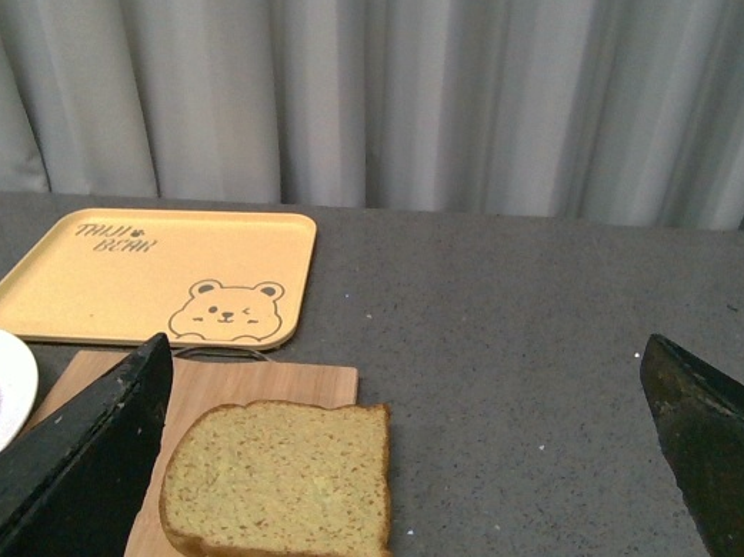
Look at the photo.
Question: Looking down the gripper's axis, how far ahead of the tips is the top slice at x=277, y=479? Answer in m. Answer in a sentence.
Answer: The forward offset of the top slice at x=277, y=479 from the gripper's fingertips along the tool axis is 0.157 meters.

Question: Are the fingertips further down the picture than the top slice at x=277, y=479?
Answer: No.

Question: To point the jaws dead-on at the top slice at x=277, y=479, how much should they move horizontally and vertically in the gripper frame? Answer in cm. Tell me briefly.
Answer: Move 5.5 centimeters left and 25.7 centimeters down.

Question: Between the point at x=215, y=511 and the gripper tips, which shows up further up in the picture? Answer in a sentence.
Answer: In the picture, the gripper tips appear further up.

